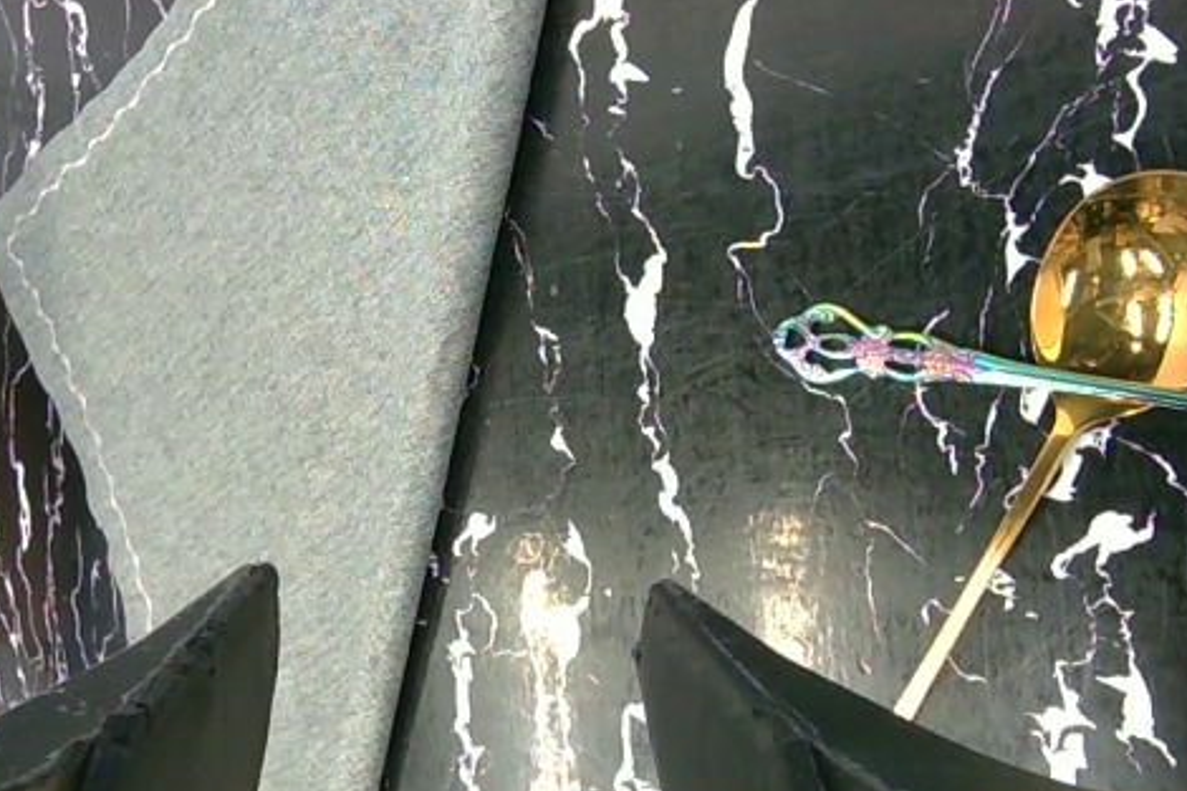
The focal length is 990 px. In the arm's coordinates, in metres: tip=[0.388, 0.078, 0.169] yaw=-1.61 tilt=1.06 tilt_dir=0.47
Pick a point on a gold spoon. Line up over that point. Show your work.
Gold spoon: pixel (1147, 271)
Where the gripper would land: (838, 533)
Offset right in the picture ≈ 0.074 m
Offset up in the picture ≈ 0.056 m
Picture right, in the arm's axes = (cos(yaw), sin(yaw)) = (cos(-1.61), sin(-1.61)) = (-0.039, -0.999)
Picture up, in the arm's axes = (-sin(yaw), cos(yaw)) = (0.999, -0.039)
Move = offset right * picture right + offset up * picture up = 0.074 * (-0.039, -0.999) + 0.056 * (0.999, -0.039) = (0.053, -0.076) m
Target = tip + move = (0.388, 0.078) + (0.053, -0.076) = (0.441, 0.002) m
Length of the move = sqrt(0.053^2 + (-0.076)^2) = 0.093 m
Lined up already (within 0.02 m)? 0.093 >= 0.02, so no
